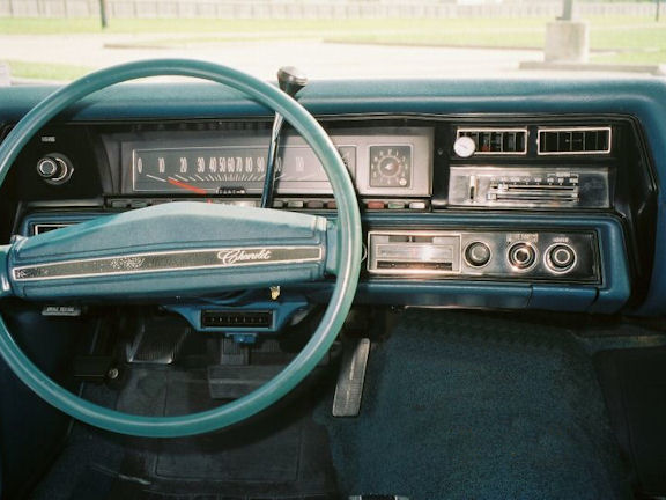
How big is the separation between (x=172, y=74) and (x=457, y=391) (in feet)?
4.87

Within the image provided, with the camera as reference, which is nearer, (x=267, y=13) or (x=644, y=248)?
(x=644, y=248)

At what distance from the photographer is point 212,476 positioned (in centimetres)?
227

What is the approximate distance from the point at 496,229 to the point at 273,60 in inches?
326

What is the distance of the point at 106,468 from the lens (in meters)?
2.29

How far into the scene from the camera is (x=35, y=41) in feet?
33.1

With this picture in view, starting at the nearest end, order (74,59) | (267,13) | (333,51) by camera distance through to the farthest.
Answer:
(74,59) < (333,51) < (267,13)

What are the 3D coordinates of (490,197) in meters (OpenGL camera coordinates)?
(0.41, 0.14, -1.79)

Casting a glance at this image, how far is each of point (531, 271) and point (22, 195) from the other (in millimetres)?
1383

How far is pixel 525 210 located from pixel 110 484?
1.55 meters

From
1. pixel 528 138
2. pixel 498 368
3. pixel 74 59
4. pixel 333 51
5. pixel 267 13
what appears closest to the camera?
pixel 528 138

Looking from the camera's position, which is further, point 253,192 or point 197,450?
point 197,450

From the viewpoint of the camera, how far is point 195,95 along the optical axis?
171 cm

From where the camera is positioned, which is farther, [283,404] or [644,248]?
[283,404]

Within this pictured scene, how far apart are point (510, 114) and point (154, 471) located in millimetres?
1582

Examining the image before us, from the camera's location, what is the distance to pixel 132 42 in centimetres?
1159

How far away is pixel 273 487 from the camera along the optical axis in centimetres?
222

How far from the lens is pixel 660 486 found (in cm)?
208

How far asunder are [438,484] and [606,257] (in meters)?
0.82

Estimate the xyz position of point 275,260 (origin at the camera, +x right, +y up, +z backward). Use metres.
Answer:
(-0.10, -0.02, -1.28)

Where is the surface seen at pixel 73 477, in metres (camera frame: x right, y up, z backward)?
(-0.82, -0.72, -2.22)

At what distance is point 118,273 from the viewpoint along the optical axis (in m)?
1.31

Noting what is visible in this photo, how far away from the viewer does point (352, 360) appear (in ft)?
8.06
